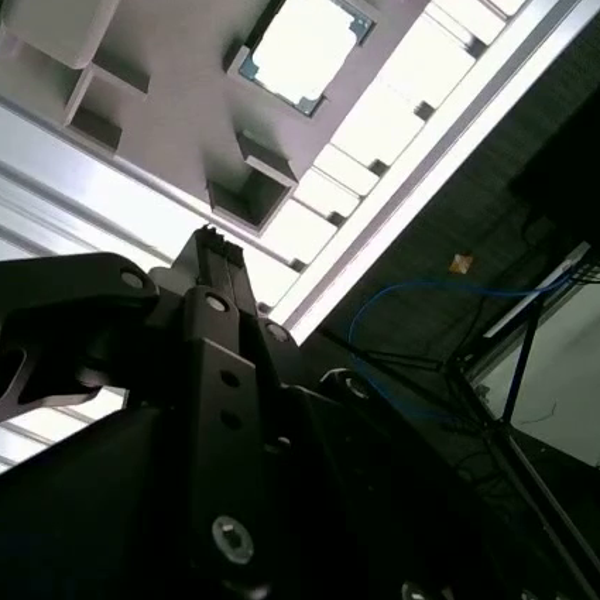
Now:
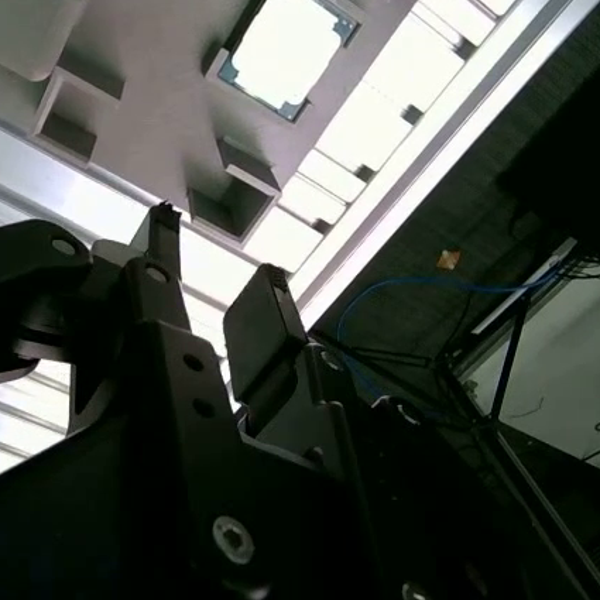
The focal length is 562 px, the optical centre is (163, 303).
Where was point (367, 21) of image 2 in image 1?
[382, 21]
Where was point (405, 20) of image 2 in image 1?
[419, 20]
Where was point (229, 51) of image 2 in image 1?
[250, 48]
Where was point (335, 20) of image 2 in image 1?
[351, 19]
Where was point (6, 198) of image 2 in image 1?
[31, 187]
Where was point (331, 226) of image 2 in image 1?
[344, 219]
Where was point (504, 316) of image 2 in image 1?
[516, 321]
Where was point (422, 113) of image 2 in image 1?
[434, 110]
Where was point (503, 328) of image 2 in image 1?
[515, 332]
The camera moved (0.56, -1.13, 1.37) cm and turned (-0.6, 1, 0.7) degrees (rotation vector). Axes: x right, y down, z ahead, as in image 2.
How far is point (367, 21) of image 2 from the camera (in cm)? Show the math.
Match in image 1: (382, 21)
Lens distortion: small
With the camera's turn undone = (382, 21) rotated by (0.6, -1, -0.7) degrees = (368, 13)
Disparity in y = 13 - 21 = -8 px, too small to triangulate
Depth ≈ 27.1 cm
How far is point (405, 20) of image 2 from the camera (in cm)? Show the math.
Match in image 1: (419, 20)
Lens distortion: small
With the camera's turn undone = (419, 20) rotated by (0.6, -1, -0.7) degrees = (405, 12)
Disparity in y = 12 - 20 = -8 px, too small to triangulate
Depth ≈ 28.1 cm
